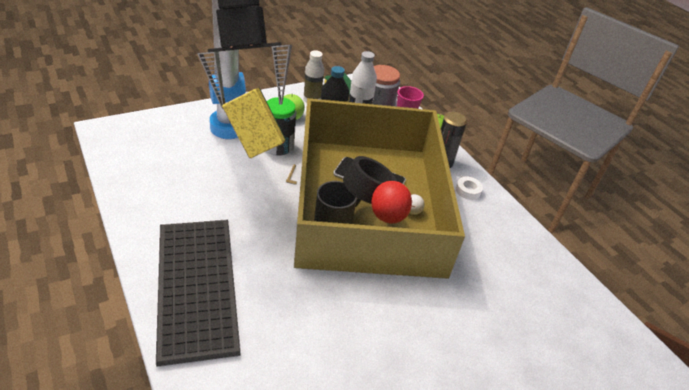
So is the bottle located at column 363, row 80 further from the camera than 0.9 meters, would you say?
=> yes
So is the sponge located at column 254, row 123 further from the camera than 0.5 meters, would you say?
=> yes
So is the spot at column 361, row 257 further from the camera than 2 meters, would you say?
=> no
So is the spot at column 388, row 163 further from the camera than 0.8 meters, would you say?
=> yes
